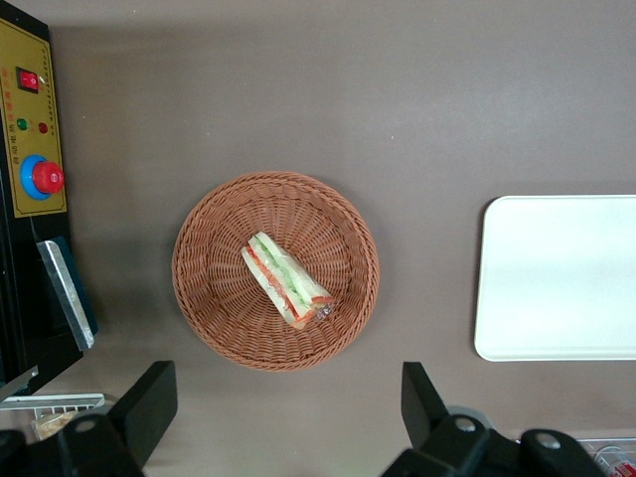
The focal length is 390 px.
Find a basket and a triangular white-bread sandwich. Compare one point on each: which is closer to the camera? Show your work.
Basket: at (301, 213), depth ≈ 56.7 cm
Triangular white-bread sandwich: at (301, 300), depth ≈ 48.5 cm
Comparison: 48.5 < 56.7
Answer: triangular white-bread sandwich
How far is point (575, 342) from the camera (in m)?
0.616
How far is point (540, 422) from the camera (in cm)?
64.9
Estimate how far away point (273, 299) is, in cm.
50.2
